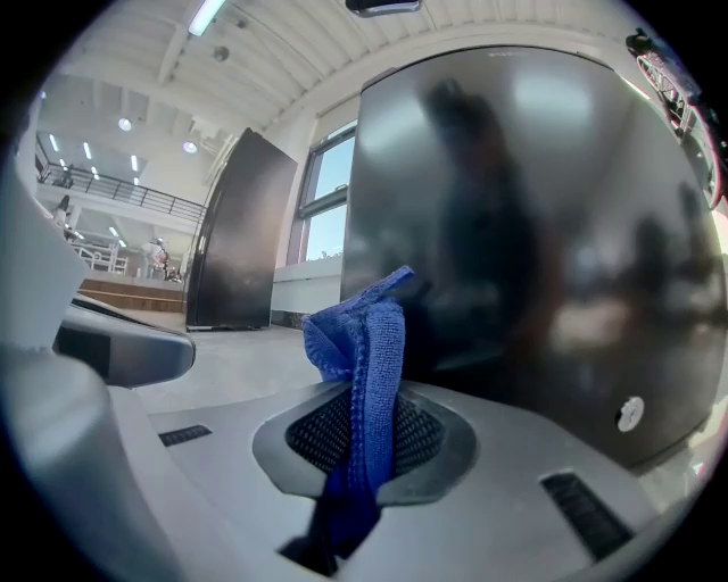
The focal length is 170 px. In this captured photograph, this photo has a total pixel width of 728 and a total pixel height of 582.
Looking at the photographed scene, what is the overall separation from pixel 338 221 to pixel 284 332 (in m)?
0.972

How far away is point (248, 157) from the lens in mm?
641

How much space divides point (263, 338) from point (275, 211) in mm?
674

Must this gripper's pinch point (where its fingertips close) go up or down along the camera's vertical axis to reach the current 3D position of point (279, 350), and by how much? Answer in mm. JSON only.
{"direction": "down", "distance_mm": 129}

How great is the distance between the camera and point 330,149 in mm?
1518

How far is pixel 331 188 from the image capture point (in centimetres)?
142.2

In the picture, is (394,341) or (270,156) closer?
(394,341)

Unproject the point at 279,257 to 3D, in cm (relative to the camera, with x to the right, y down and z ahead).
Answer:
(-80.9, -32.4, 145.0)

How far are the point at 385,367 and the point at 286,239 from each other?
1699 millimetres

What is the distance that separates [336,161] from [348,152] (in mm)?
158

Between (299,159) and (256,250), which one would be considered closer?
(256,250)

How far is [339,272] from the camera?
0.787 m

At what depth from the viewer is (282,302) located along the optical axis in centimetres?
104.0

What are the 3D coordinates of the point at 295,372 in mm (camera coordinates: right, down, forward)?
(-160, 175, 342)

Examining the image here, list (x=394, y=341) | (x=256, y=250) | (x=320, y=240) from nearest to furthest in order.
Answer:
(x=394, y=341), (x=256, y=250), (x=320, y=240)

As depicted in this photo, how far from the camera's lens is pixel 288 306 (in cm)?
100.4

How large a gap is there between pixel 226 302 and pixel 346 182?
4.217 feet

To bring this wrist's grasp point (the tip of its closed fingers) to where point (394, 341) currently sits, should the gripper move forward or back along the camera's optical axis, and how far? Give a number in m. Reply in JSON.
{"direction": "back", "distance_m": 0.023}

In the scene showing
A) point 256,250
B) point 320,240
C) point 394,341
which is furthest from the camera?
point 320,240

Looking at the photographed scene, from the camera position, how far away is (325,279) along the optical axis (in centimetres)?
84.5

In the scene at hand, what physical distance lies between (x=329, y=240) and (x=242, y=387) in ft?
4.252

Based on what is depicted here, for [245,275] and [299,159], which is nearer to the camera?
[245,275]

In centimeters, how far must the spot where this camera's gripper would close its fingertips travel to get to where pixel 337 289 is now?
71.2

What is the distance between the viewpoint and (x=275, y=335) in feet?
2.348

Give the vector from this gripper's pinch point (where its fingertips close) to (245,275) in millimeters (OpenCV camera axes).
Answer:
(-586, -137, 618)

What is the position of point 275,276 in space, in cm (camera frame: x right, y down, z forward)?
(-63.0, -11.1, 109.0)

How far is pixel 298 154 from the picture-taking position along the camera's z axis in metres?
1.486
